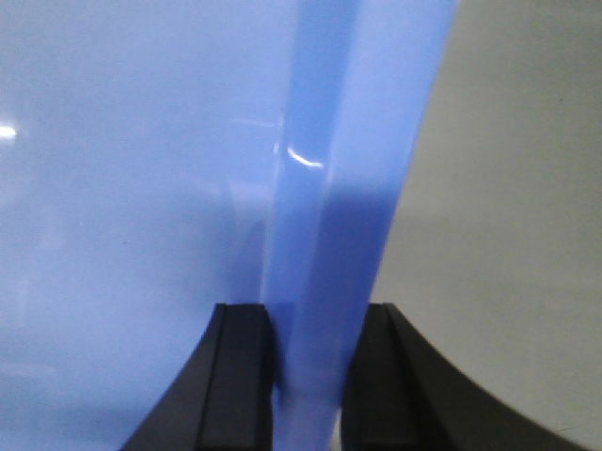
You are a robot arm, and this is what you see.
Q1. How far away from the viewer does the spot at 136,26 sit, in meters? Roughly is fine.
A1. 0.13 m

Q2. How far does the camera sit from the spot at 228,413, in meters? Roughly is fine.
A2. 0.07 m

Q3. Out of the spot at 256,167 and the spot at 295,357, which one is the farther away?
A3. the spot at 256,167

